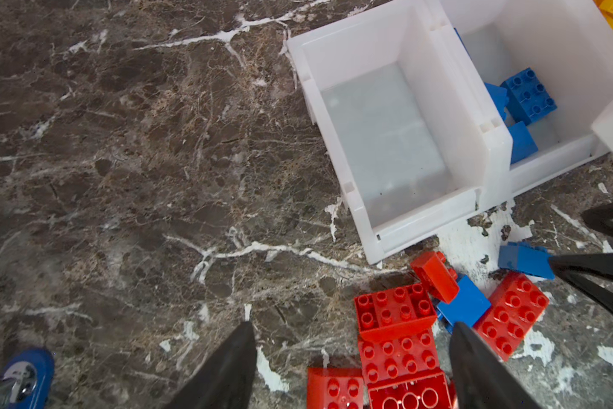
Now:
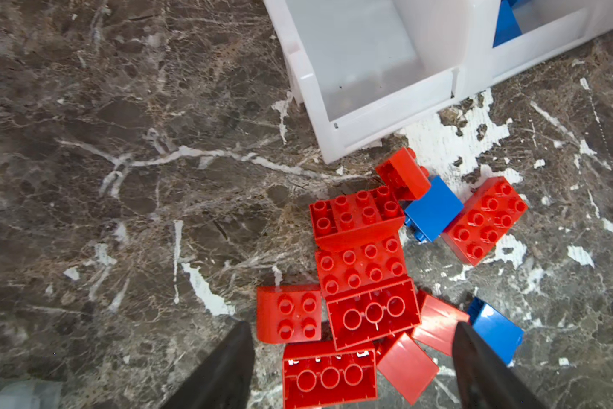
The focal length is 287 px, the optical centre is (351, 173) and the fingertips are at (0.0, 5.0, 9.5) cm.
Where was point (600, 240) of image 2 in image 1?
out of view
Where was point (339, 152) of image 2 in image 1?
[380, 256]
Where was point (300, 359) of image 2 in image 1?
out of view
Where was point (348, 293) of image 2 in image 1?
[387, 381]
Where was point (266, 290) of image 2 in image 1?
[317, 373]
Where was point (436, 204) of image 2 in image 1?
[464, 305]
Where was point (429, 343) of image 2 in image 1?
out of view
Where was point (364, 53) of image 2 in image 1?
[400, 164]
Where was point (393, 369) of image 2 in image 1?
out of view
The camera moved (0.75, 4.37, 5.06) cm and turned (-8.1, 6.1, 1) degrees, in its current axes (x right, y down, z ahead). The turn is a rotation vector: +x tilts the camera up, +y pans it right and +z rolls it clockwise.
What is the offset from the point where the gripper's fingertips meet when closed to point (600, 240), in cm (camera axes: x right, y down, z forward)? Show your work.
In image 1: out of view, so can't triangulate
Depth by eye ≈ 25.2 cm
Right of the camera ≈ 21.9 cm
Down from the camera ≈ 5.5 cm
From the fingertips = (right, down, depth) − fingertips = (21.9, 5.5, 25.2) − (0.0, 5.0, 9.5) = (21.9, 0.5, 15.7) cm
Between the fingers? no
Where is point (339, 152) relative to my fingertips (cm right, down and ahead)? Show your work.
In image 1: (380, 256)
Lens distortion: small, but non-square pixels can throw off triangulation
Depth by eye ≈ 19.6 cm
Right of the camera = (x − centre x) × depth ÷ focal length = (339 − 351) × 19.6 ÷ 287 = -0.8 cm
Down from the camera = (y − centre y) × depth ÷ focal length = (152 − 173) × 19.6 ÷ 287 = -1.4 cm
From the fingertips = (right, down, depth) − fingertips = (-0.8, -1.4, 19.6) − (0.0, 5.0, 9.5) = (-0.8, -6.4, 10.1) cm
Between the fingers? no
